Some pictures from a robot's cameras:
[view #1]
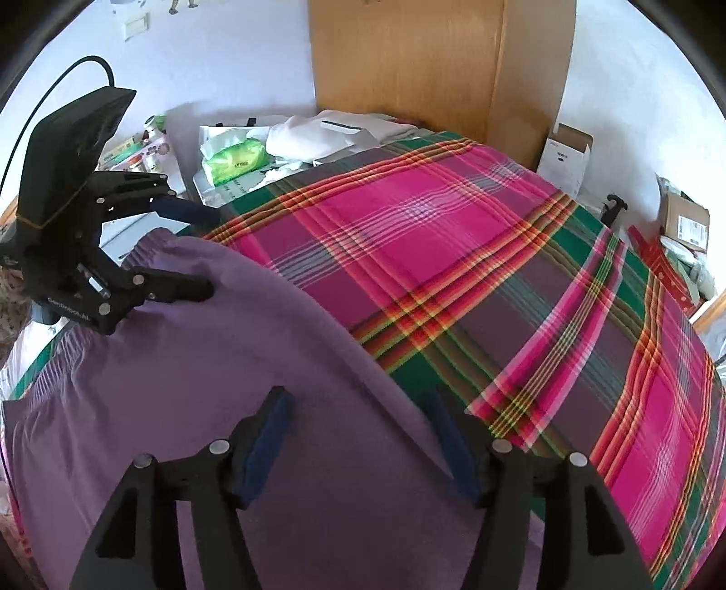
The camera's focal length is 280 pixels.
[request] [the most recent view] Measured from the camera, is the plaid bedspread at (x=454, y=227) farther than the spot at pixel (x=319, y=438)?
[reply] Yes
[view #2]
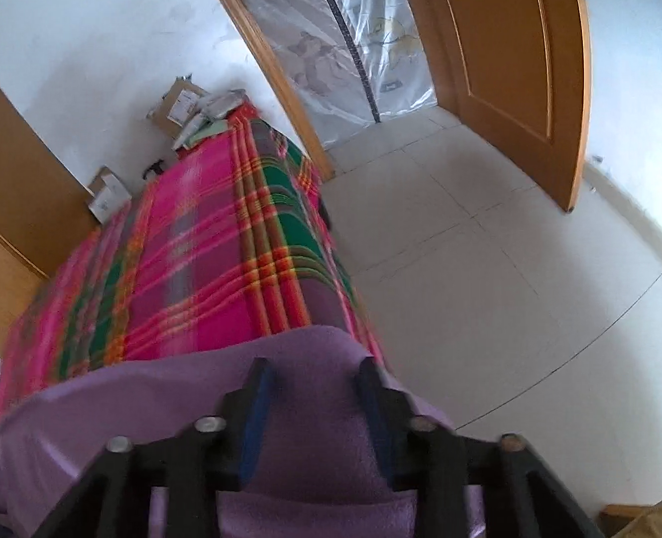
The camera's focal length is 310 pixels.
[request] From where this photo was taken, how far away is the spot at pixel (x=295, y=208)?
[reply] 211 millimetres
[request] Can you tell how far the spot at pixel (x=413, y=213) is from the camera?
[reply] 1155 millimetres
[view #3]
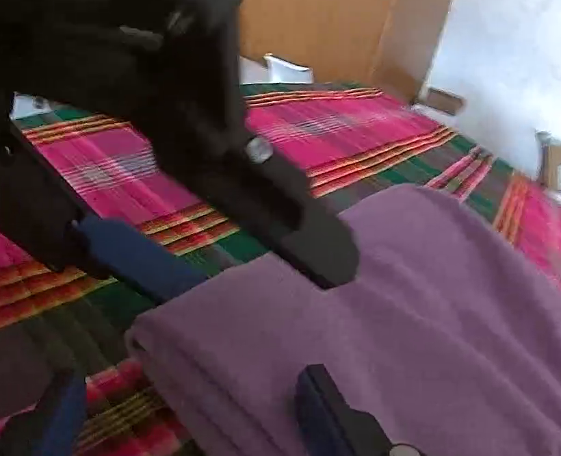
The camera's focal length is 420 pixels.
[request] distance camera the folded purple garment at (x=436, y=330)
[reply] 169 millimetres
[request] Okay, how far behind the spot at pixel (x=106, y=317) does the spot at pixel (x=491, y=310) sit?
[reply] 45 millimetres
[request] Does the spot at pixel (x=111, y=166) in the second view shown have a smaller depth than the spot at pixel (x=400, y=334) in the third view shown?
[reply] No
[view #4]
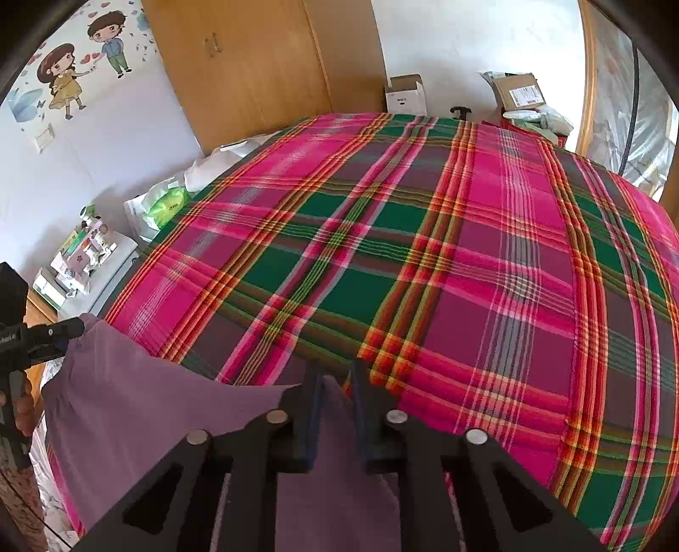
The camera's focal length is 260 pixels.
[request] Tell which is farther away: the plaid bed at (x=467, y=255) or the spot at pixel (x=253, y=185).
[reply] The spot at pixel (x=253, y=185)
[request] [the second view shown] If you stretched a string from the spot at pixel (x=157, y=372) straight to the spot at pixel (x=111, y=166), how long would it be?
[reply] 1382 millimetres
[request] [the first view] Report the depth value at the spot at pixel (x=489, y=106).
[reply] 469 millimetres
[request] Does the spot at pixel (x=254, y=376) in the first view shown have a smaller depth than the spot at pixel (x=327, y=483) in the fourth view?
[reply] No
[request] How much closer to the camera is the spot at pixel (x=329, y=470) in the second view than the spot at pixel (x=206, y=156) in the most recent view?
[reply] 1030 millimetres
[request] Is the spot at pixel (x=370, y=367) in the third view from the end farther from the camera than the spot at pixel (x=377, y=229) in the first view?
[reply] No
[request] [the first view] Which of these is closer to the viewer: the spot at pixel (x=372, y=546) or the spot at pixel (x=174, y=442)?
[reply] The spot at pixel (x=372, y=546)
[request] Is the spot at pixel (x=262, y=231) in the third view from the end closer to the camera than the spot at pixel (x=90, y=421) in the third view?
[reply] No
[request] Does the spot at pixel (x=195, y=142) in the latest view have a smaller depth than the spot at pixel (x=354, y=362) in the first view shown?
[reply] No
